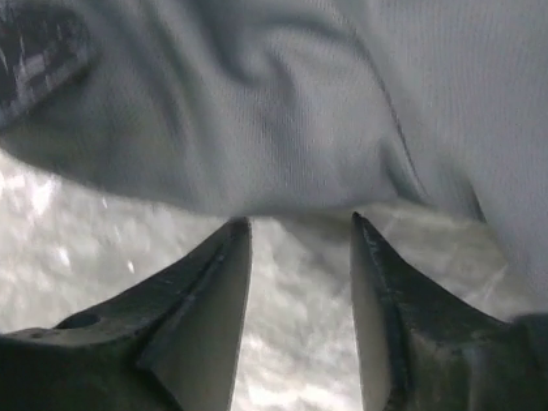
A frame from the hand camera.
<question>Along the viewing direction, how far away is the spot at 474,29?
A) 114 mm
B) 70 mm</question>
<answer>A</answer>
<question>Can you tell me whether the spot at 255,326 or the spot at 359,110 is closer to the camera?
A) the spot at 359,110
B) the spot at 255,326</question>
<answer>A</answer>
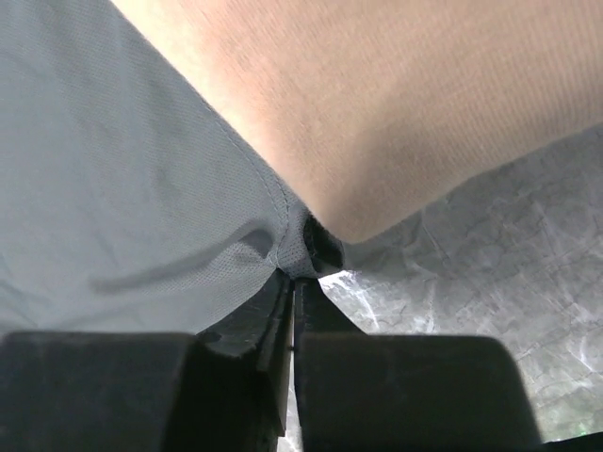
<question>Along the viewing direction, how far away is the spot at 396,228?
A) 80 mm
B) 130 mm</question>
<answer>B</answer>
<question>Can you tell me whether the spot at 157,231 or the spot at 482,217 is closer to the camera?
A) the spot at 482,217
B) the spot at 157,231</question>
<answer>A</answer>
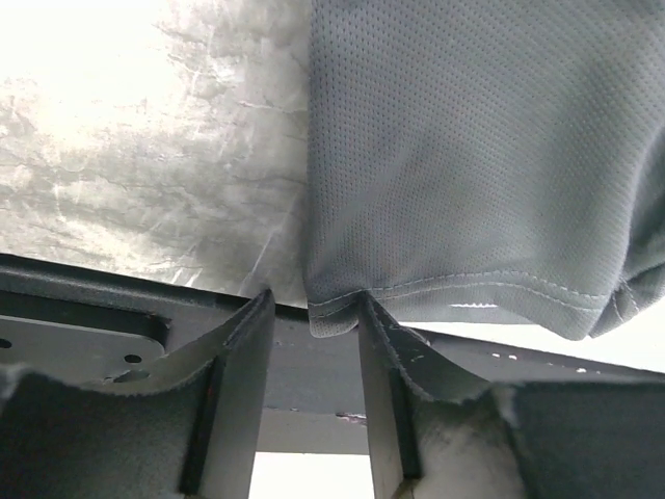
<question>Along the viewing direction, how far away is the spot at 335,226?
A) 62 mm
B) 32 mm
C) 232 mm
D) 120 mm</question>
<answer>D</answer>
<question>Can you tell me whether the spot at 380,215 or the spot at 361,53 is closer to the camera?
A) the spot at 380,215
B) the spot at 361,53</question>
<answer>B</answer>
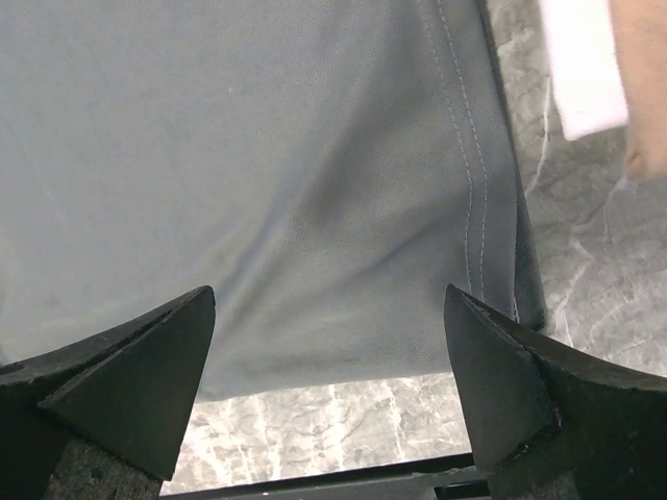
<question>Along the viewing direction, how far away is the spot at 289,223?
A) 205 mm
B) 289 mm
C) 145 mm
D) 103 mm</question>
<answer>A</answer>
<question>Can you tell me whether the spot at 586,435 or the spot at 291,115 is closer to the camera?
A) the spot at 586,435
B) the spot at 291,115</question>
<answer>A</answer>
